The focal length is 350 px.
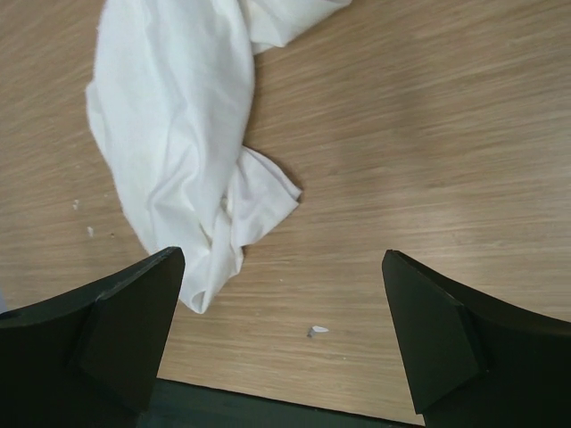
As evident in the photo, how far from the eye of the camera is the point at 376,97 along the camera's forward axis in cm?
26.8

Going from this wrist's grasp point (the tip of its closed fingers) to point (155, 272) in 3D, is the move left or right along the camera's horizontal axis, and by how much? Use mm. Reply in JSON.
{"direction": "left", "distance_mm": 42}

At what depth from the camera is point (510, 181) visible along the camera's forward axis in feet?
0.791

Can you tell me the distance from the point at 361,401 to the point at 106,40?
1.478 ft

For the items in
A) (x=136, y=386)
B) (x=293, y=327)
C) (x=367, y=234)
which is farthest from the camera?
(x=293, y=327)

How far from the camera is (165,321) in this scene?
129 mm

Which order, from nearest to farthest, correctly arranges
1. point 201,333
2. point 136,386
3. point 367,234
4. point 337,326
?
point 136,386
point 367,234
point 337,326
point 201,333

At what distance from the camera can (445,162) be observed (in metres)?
0.257

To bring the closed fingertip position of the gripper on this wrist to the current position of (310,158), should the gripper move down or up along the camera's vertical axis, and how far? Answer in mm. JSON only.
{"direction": "up", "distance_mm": 66}

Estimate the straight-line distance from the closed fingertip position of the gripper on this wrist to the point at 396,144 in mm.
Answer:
166

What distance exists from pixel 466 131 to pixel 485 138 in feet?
0.045

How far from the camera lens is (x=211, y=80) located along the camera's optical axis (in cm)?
28.1

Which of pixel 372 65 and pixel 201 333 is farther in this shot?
pixel 201 333

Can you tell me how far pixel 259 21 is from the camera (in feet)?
0.916

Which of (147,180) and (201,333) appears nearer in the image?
(147,180)

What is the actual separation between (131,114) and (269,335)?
27.5 cm

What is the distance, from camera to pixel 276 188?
32.5 cm

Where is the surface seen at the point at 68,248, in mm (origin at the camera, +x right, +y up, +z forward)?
(-327, -52, 518)

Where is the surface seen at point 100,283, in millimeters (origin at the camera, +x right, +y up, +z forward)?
(-54, -20, 100)

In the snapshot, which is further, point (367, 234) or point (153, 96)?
point (153, 96)

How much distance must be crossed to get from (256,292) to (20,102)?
16.97 inches

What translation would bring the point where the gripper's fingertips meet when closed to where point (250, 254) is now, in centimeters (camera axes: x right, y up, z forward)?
(-3.5, -2.4, 21.3)

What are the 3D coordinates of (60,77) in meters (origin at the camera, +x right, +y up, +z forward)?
(-0.284, 0.171, 0.433)

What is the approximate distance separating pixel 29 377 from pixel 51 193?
1.755 feet

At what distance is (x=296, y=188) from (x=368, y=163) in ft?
0.225

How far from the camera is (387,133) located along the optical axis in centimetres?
27.1

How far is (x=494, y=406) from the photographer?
72 mm
